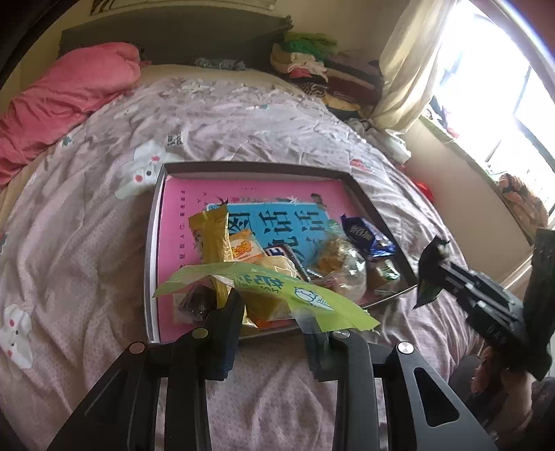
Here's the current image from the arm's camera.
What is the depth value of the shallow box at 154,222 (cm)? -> It's roughly 20.4 cm from the lens.
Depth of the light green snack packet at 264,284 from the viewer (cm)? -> That's 9.4 cm.
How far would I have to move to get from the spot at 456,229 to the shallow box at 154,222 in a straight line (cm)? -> That's roughly 183.4 cm.
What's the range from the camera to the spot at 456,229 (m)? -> Somewhere near 1.201 m.
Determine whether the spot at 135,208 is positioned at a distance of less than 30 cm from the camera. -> Yes
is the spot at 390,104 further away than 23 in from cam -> Yes
